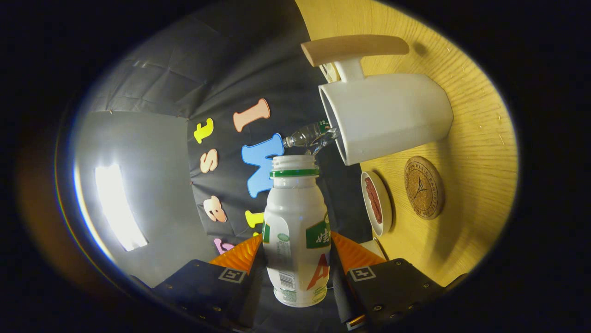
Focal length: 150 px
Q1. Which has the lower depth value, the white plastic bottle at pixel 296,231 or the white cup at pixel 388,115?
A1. the white cup

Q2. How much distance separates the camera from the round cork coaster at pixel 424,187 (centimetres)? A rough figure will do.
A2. about 12 centimetres

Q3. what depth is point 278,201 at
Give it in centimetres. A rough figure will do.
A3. about 10 centimetres

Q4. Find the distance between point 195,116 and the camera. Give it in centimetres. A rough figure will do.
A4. about 103 centimetres

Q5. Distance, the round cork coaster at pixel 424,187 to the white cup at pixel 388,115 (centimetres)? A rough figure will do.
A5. about 11 centimetres

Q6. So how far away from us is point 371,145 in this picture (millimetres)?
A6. about 80 millimetres

